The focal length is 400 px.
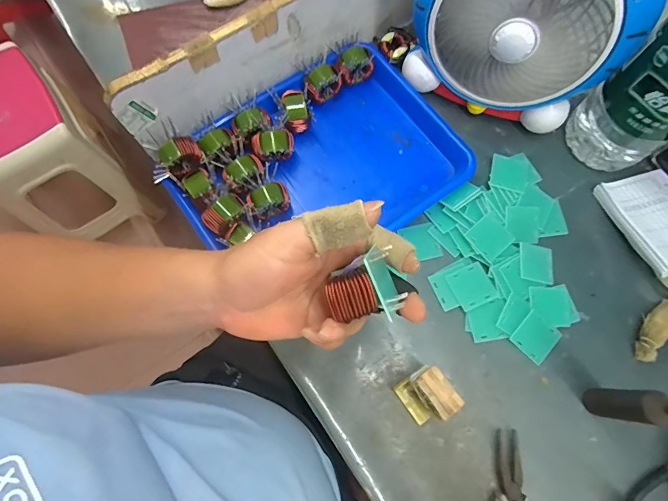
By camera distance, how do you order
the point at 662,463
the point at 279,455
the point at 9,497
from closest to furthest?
the point at 9,497 < the point at 279,455 < the point at 662,463

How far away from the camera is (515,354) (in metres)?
0.45

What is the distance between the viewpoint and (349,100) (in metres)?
0.55

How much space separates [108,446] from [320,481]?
0.22m

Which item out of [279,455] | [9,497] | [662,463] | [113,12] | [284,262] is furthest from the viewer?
[113,12]

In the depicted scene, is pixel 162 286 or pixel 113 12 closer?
pixel 162 286

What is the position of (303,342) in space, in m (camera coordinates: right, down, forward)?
(-0.035, 0.106, 0.454)

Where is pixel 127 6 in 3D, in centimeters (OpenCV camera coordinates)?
(-30.9, -36.5, 59.2)

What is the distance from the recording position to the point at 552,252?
0.49 meters

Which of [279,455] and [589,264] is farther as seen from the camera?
[589,264]

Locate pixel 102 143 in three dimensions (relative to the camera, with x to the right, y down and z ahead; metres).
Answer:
(-0.725, -0.336, 1.243)

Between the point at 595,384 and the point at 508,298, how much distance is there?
0.13 metres

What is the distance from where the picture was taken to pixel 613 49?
0.40m

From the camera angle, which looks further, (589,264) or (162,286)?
(589,264)

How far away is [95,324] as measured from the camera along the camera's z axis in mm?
300

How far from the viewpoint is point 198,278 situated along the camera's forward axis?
0.897 ft

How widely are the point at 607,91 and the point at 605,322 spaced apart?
0.27m

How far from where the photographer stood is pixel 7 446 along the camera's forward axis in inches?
7.28

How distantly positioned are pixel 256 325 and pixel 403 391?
217 millimetres

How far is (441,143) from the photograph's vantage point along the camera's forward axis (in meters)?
0.51

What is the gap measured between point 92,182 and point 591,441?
3.706 ft

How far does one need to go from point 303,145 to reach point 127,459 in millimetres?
409

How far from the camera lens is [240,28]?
1.406 ft
